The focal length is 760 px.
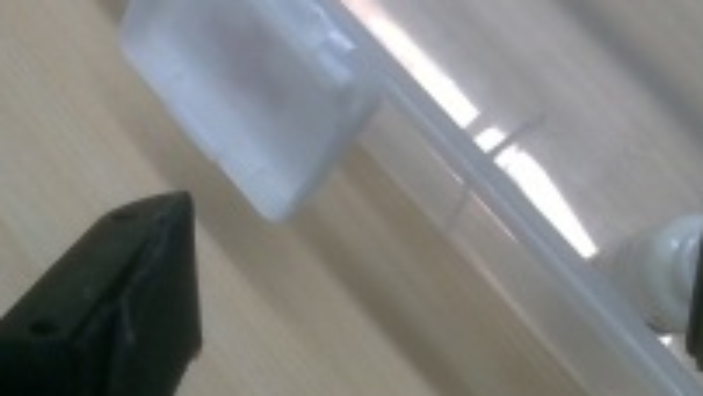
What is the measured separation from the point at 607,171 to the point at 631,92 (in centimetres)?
3.0

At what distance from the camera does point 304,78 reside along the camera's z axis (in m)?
0.173

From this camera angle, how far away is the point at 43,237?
0.814 ft

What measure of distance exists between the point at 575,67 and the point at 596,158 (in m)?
0.032

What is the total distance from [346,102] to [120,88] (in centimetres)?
12.5

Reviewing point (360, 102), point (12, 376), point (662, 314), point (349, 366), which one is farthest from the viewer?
point (349, 366)

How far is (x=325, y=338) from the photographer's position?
24.0 cm

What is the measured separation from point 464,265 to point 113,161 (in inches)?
4.75

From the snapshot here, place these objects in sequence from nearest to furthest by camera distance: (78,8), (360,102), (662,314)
1. (360,102)
2. (662,314)
3. (78,8)

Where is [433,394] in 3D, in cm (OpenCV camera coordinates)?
(2.6, 6.1, 23.6)

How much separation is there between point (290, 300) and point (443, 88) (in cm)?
8.7

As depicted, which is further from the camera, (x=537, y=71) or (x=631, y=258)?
(x=537, y=71)

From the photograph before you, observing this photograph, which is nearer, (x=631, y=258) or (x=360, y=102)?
(x=360, y=102)

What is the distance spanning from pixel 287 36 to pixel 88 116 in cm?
12.5

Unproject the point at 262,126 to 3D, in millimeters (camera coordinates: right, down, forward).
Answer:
(-22, -18, 191)

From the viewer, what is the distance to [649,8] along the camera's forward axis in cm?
25.8

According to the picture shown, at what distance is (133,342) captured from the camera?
79mm

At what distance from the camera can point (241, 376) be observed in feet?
0.782

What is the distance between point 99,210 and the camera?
25.0 cm

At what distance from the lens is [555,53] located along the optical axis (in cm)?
25.5

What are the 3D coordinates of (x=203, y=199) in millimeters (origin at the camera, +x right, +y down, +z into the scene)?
(-48, 1, 249)

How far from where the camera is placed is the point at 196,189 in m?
0.250

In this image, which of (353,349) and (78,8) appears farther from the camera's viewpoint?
(78,8)
